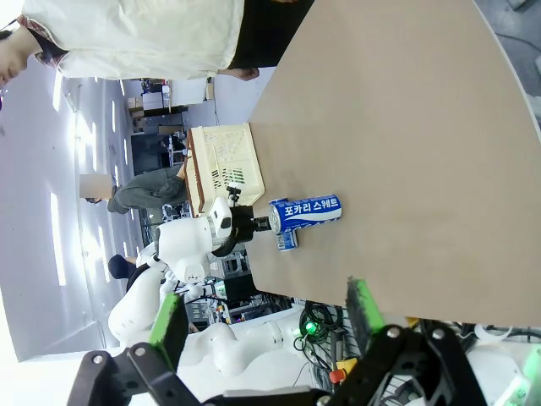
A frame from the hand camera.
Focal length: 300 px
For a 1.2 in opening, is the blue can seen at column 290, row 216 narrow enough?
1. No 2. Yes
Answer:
1.
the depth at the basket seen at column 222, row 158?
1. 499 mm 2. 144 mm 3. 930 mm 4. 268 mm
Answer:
3.
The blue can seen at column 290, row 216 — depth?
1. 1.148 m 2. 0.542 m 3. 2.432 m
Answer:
2.
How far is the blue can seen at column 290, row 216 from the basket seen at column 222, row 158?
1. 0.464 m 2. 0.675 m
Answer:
1.
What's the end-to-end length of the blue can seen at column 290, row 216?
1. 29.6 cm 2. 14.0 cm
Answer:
2.
